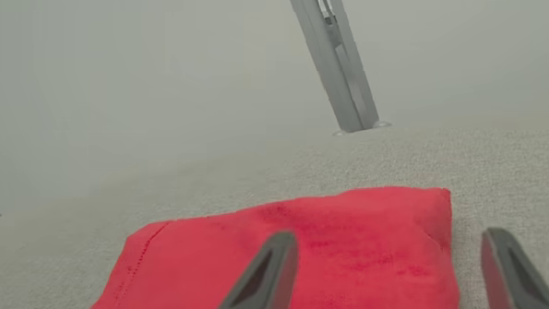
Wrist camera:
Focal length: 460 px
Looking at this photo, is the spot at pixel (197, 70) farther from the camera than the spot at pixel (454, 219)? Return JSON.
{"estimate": true}

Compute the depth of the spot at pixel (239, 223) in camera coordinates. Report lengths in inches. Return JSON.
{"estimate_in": 10.3}

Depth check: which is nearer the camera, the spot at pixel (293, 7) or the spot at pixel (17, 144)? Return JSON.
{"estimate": "spot at pixel (293, 7)"}

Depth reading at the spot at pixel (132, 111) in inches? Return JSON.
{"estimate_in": 37.2}

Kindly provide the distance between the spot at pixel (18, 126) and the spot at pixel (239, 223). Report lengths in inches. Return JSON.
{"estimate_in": 38.3}

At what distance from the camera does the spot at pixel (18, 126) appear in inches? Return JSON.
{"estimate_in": 42.9}

